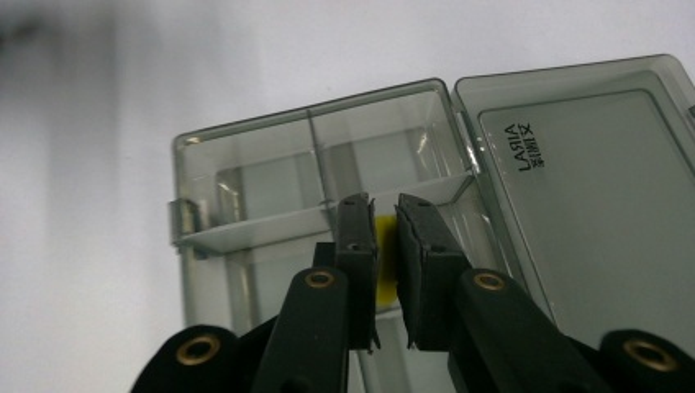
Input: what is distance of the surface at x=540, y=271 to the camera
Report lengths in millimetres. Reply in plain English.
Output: From the viewpoint of this photo, the surface at x=540, y=271 is 171 millimetres away.
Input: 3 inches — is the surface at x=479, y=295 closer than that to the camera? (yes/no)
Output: yes
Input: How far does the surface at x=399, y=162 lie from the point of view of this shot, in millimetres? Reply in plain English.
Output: The estimated depth of the surface at x=399, y=162 from the camera is 199 millimetres.
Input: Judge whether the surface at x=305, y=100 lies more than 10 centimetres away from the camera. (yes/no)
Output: yes
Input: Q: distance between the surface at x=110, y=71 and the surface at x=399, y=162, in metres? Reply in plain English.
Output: A string stretched from the surface at x=110, y=71 to the surface at x=399, y=162 would measure 0.196 metres.
